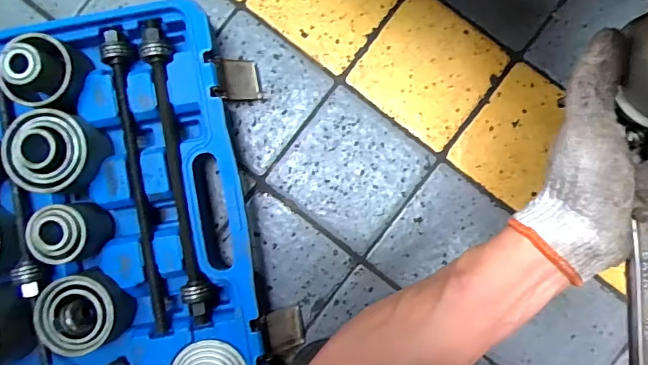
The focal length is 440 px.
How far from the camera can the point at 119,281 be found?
1.694 feet

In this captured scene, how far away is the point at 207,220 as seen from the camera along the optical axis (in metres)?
0.527

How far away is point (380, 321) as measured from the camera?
323 mm

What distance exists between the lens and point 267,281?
0.535 m

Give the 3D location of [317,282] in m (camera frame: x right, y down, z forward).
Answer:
(-0.007, 0.122, 0.538)

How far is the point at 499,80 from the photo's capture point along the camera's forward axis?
52.8 cm

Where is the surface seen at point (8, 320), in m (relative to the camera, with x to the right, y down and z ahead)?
(-0.309, 0.135, 0.438)

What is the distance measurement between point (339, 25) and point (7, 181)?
1.343 ft

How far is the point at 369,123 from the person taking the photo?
53.7 cm

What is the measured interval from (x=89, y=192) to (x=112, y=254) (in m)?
0.080

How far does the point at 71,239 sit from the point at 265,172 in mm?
220

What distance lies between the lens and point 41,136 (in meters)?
0.462

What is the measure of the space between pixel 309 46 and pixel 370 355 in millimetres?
370

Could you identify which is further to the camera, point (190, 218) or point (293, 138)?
point (293, 138)

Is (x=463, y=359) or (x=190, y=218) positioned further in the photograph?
(x=190, y=218)

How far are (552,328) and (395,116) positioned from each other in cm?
31.6

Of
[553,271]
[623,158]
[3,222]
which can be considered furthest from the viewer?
[3,222]

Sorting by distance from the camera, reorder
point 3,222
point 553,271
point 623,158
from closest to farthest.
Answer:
point 623,158 < point 553,271 < point 3,222

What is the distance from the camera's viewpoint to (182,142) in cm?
50.6

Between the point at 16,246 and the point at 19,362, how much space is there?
0.416 feet

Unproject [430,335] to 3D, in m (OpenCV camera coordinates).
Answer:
(0.075, 0.108, 0.308)

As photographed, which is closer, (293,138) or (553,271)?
(553,271)

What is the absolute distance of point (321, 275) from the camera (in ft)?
1.766
